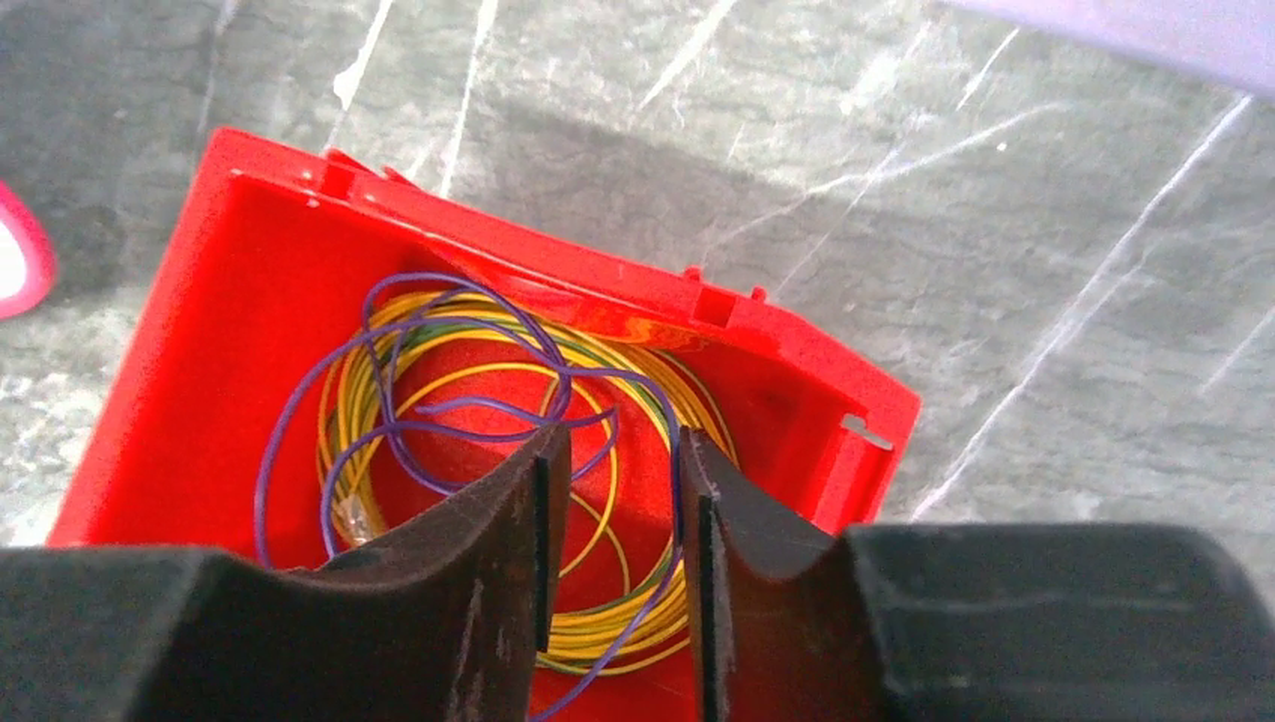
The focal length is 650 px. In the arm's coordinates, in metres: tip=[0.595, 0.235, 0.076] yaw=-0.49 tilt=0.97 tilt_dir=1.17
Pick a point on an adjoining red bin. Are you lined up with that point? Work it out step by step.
Adjoining red bin: at (298, 229)
Spot straight below the gripper: (654, 434)
Gap right in the image ≈ -0.085 m
Gap up in the image ≈ 0.053 m
Image right, in the arm's axes = (cos(yaw), sin(yaw)) = (cos(-0.49), sin(-0.49)) = (0.882, -0.471)
Image up, in the arm's axes = (-sin(yaw), cos(yaw)) = (0.471, 0.882)
Move = gap right × image right + gap up × image up = -0.085 × (0.882, -0.471) + 0.053 × (0.471, 0.882) = (-0.050, 0.087) m
New position = tip + move = (0.595, 0.235) + (-0.050, 0.087) = (0.545, 0.322) m
Distance to move = √((-0.050)² + 0.087²) = 0.100 m
Lined up (within 0.02 m)? 0.100 ≥ 0.02, so no
